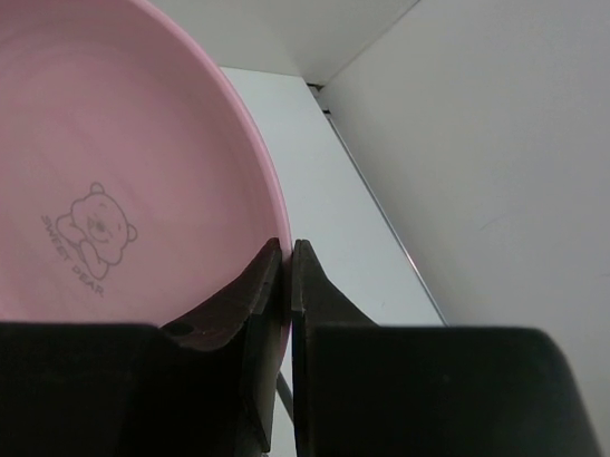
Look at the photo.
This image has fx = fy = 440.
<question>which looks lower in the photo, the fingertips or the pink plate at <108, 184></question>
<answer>the fingertips</answer>
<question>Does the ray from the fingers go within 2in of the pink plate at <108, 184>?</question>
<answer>no</answer>
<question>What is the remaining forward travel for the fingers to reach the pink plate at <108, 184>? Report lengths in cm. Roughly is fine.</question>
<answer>3cm</answer>
